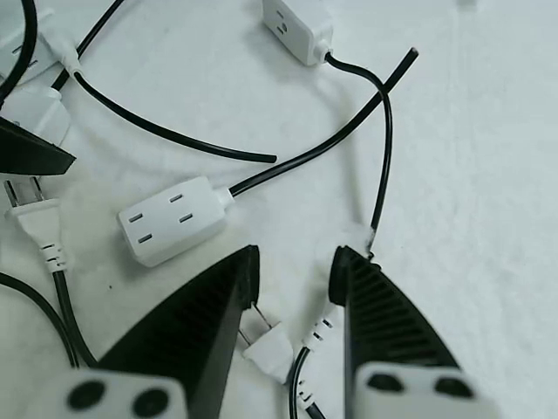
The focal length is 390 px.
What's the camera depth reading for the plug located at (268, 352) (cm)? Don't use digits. Eighteen centimetres.
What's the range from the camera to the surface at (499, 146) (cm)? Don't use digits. Twenty-two centimetres.
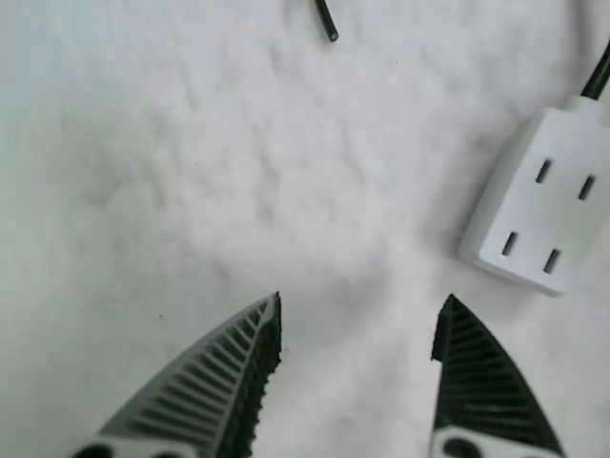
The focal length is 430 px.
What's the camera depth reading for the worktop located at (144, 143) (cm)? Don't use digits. Seventeen centimetres.
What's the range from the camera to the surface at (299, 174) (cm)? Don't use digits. Fifteen centimetres.
